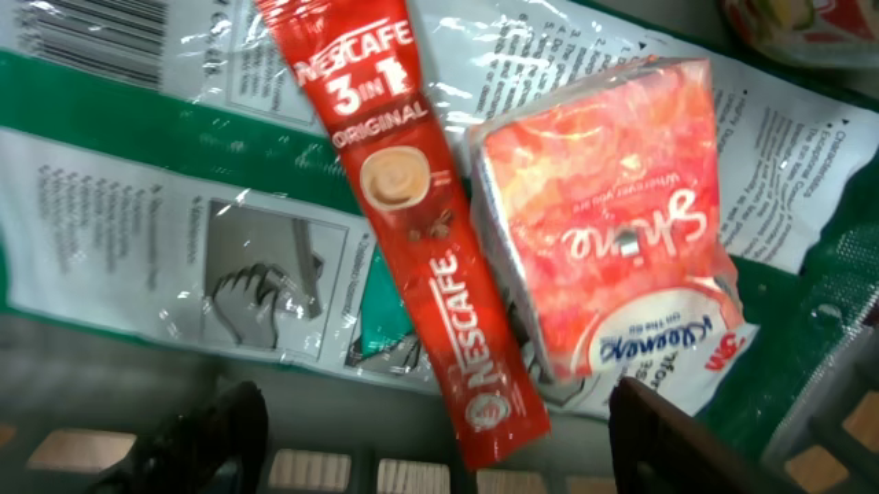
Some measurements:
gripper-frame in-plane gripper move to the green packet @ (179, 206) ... 7.3 cm to the left, 2.8 cm up
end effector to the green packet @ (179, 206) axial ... 4.6 cm
